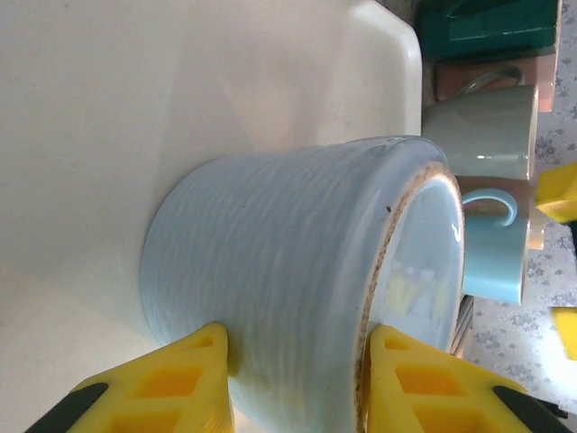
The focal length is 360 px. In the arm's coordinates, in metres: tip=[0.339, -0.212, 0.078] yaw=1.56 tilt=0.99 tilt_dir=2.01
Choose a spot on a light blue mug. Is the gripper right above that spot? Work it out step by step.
Light blue mug: at (496, 239)
Spot straight below the gripper: (159, 304)
Gap right in the image ≈ 0.290 m
Gap up in the image ≈ -0.004 m
Image right, in the arm's axes = (cos(yaw), sin(yaw)) = (cos(1.56), sin(1.56)) = (0.011, 1.000)
Image up, in the arm's axes = (-sin(yaw), cos(yaw)) = (-1.000, 0.011)
Move = gap right · image right + gap up · image up = 0.290 · (0.011, 1.000) + (-0.004) · (-1.000, 0.011) = (0.007, 0.290) m
New position = tip + move = (0.339, -0.212) + (0.007, 0.290) = (0.346, 0.078) m
Distance to move = √(0.007² + 0.290²) = 0.290 m
Lined up (within 0.02 m)? 0.290 ≥ 0.02, so no
